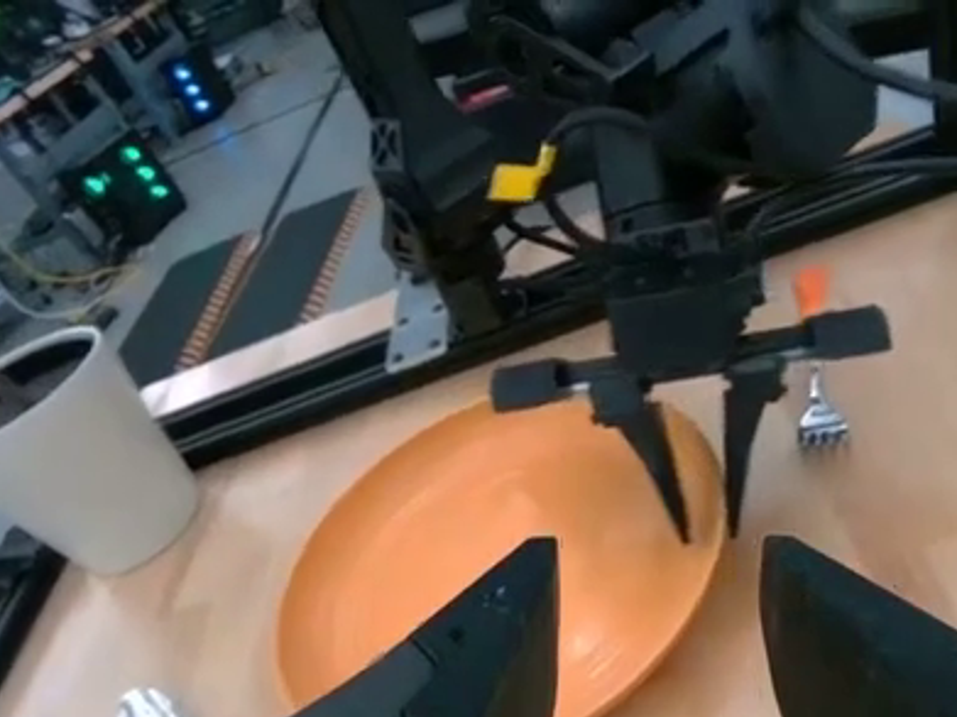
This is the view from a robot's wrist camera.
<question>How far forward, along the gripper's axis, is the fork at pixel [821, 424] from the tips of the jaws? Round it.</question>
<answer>31 centimetres.</answer>
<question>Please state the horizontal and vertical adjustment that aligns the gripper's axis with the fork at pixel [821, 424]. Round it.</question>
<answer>12 centimetres right / 8 centimetres down.</answer>
